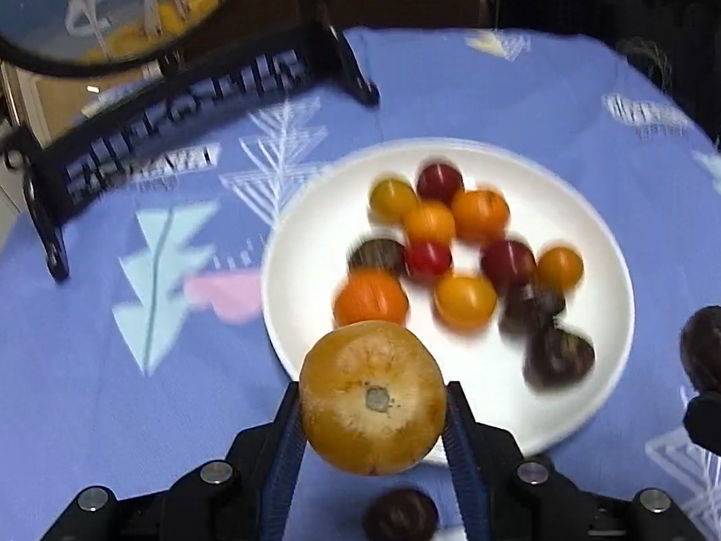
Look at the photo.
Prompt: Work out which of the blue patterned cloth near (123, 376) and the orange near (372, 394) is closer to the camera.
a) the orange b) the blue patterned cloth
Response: a

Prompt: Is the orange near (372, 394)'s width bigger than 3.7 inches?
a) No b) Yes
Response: a

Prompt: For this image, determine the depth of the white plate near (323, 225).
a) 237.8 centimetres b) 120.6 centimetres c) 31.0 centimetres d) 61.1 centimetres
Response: c

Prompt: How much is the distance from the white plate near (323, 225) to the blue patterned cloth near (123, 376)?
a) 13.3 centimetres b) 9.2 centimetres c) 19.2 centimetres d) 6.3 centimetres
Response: c

